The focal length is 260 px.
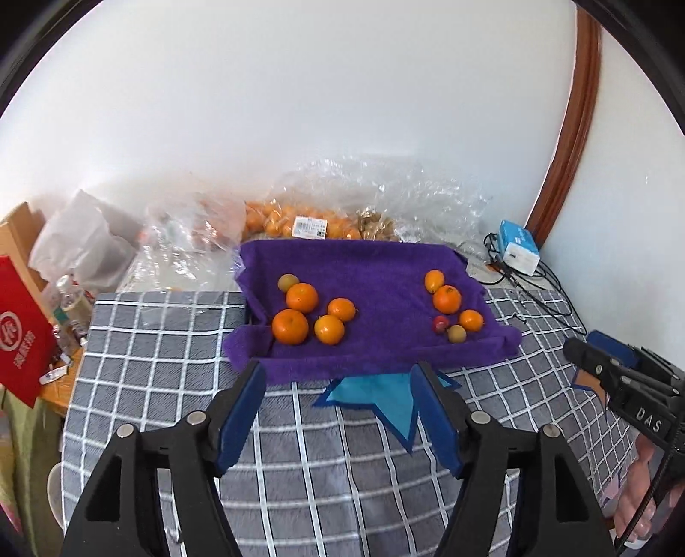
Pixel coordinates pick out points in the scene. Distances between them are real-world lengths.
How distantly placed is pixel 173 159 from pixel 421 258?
1.687ft

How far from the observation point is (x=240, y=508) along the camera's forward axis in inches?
6.46

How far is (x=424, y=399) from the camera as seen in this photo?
0.299ft

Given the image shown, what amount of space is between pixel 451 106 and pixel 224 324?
565 millimetres

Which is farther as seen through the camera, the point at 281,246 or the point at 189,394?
the point at 281,246

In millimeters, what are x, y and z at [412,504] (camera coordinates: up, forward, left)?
(-195, 185, -71)

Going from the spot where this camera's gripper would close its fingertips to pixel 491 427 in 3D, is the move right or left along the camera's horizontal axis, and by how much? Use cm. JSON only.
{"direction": "right", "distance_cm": 4.9}

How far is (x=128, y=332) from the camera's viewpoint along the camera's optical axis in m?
0.261

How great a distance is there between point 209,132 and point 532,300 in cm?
71.2

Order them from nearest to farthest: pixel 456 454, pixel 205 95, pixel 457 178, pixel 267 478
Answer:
pixel 456 454 → pixel 267 478 → pixel 205 95 → pixel 457 178

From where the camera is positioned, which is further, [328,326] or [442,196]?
[442,196]

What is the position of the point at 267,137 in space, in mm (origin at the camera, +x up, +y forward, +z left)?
(296, 410, 131)

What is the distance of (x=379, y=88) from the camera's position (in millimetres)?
369

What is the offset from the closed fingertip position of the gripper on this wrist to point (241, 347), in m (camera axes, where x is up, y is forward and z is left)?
(-0.014, 0.114, 0.096)

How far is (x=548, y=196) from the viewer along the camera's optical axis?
511 mm

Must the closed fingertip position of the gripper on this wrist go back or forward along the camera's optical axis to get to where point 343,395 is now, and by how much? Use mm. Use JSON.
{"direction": "forward", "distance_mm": 136}

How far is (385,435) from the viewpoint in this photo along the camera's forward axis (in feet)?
0.783

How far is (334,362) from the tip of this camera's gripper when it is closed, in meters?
0.127

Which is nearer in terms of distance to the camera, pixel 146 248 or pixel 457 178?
pixel 146 248

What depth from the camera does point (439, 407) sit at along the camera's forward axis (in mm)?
80

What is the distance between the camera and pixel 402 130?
1.408 feet

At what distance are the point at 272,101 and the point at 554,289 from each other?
74.7cm

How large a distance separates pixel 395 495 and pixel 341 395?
0.121 m

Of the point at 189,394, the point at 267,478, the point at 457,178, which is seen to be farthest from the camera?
the point at 457,178

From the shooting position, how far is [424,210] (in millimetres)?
475

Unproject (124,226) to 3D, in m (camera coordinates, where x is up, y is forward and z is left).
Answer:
(0.169, 0.452, 0.504)

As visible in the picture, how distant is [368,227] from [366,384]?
0.294 meters
